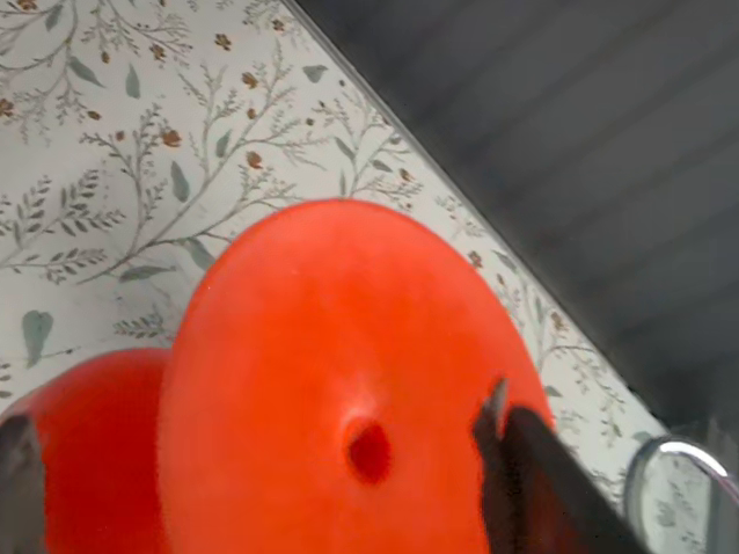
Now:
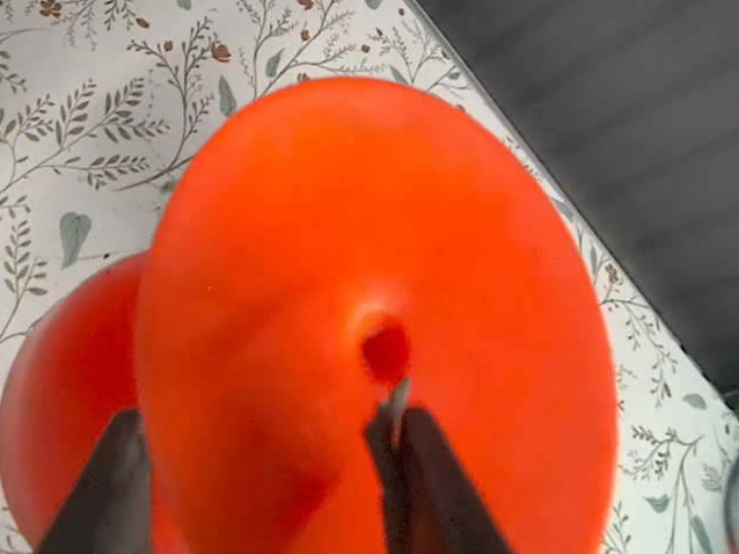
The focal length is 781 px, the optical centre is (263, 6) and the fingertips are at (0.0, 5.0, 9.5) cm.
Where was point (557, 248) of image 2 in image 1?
[503, 334]
